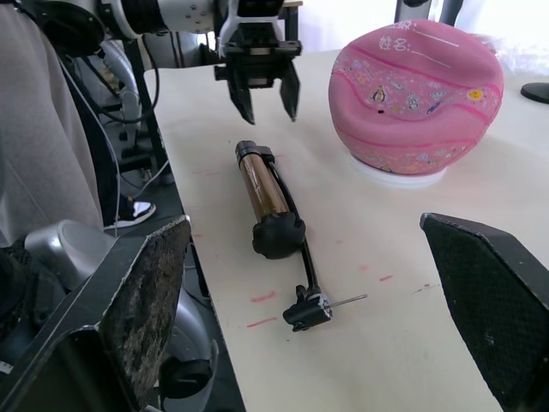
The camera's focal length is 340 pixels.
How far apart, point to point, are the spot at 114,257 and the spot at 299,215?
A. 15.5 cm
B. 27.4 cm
B.
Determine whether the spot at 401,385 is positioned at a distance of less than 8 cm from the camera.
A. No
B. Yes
A.
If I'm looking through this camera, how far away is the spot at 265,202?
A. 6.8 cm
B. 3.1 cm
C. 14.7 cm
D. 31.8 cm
D.
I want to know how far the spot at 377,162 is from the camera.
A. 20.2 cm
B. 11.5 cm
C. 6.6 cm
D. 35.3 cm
D.
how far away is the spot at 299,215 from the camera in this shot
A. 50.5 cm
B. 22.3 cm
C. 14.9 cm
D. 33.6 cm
D.
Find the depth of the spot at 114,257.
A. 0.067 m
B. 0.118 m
A.
